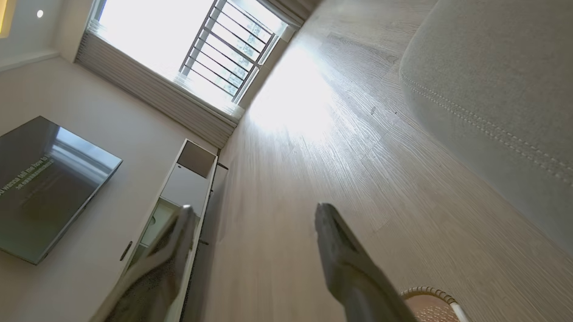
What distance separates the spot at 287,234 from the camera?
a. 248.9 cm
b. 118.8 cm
b

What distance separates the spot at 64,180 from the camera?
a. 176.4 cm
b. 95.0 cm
a

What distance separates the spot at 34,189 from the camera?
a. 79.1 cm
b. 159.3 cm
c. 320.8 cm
b

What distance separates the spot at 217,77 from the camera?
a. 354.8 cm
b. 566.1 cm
a

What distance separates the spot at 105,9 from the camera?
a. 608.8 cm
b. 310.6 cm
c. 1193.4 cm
b

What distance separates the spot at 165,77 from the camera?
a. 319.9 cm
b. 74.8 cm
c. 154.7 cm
a

